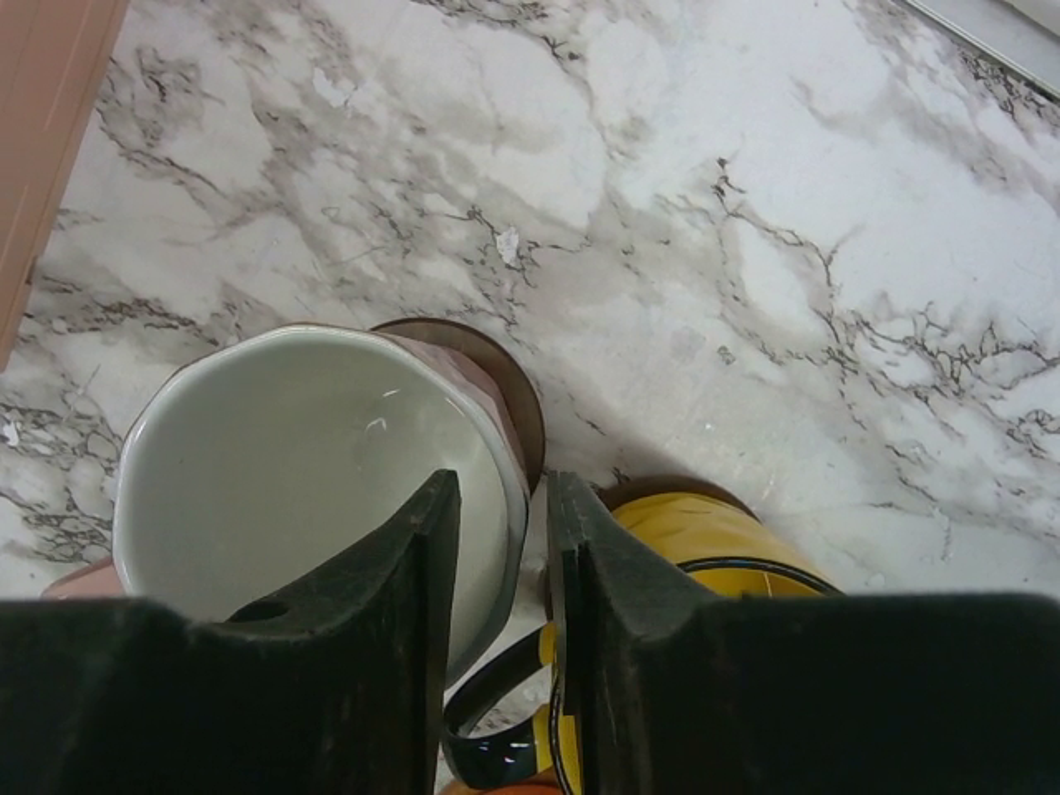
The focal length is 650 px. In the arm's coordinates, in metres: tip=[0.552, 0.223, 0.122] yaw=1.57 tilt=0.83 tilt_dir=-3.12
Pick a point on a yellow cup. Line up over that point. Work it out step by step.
Yellow cup: at (696, 547)
Going straight down, the gripper lands at: (516, 437)
Offset right in the picture ≈ 0.048 m
Offset up in the picture ≈ -0.019 m
Picture right, in the arm's axes = (cos(yaw), sin(yaw)) = (cos(1.57), sin(1.57)) = (0.001, 1.000)
Picture up, in the arm's axes = (-sin(yaw), cos(yaw)) = (-1.000, 0.001)
Move = offset right × picture right + offset up × picture up = 0.048 × (0.001, 1.000) + (-0.019) × (-1.000, 0.001) = (0.019, 0.048) m
Goal = tip + move = (0.552, 0.223) + (0.019, 0.048) = (0.571, 0.271) m
Distance to move = √(0.019² + 0.048²) = 0.052 m
Lined up to begin with (within 0.02 m)? 0.052 ≥ 0.02, so no
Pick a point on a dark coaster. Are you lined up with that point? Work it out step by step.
Dark coaster: at (499, 373)
Going straight down, the gripper lands at: (516, 437)
Offset right in the picture ≈ -0.006 m
Offset up in the picture ≈ 0.024 m
Picture right, in the arm's axes = (cos(yaw), sin(yaw)) = (cos(1.57), sin(1.57)) = (0.001, 1.000)
Picture up, in the arm's axes = (-sin(yaw), cos(yaw)) = (-1.000, 0.001)
Move = offset right × picture right + offset up × picture up = -0.006 × (0.001, 1.000) + 0.024 × (-1.000, 0.001) = (-0.024, -0.006) m
Goal = tip + move = (0.552, 0.223) + (-0.024, -0.006) = (0.528, 0.217) m
Distance to move = √((-0.024)² + (-0.006)²) = 0.025 m
Lined up (within 0.02 m)? 0.025 ≥ 0.02, so no
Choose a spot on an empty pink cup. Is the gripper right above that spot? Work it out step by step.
Empty pink cup: at (317, 448)
Going straight down, the gripper lands at: (516, 437)
Offset right in the picture ≈ -0.055 m
Offset up in the picture ≈ 0.003 m
Picture right, in the arm's axes = (cos(yaw), sin(yaw)) = (cos(1.57), sin(1.57)) = (0.001, 1.000)
Picture up, in the arm's axes = (-sin(yaw), cos(yaw)) = (-1.000, 0.001)
Move = offset right × picture right + offset up × picture up = -0.055 × (0.001, 1.000) + 0.003 × (-1.000, 0.001) = (-0.003, -0.055) m
Goal = tip + move = (0.552, 0.223) + (-0.003, -0.055) = (0.549, 0.168) m
Distance to move = √((-0.003)² + (-0.055)²) = 0.055 m
Lined up (within 0.02 m)? 0.055 ≥ 0.02, so no
